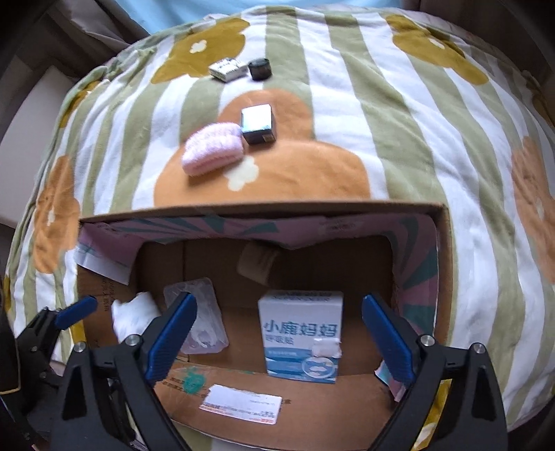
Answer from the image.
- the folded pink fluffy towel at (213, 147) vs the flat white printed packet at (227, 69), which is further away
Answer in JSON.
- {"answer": "flat white printed packet"}
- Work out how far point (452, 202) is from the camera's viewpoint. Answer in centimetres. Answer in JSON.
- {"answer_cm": 16.9}
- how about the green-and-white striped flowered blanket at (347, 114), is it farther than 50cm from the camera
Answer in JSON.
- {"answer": false}
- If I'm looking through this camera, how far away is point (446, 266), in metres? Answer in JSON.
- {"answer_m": 0.088}
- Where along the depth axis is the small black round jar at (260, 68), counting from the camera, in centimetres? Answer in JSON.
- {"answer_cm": 25.6}
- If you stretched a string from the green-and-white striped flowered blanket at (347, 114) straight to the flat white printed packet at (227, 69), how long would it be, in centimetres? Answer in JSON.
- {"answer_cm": 21.4}
